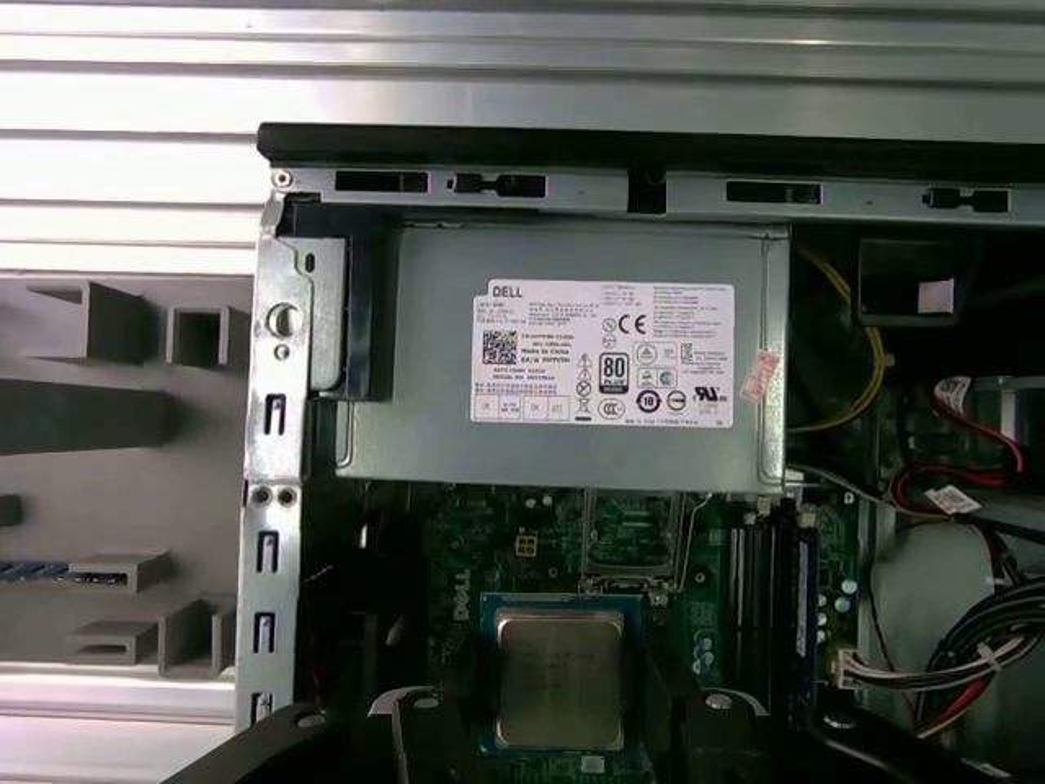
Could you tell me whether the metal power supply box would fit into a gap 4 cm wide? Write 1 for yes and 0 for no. 0
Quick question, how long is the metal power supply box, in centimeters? approximately 11.5 cm
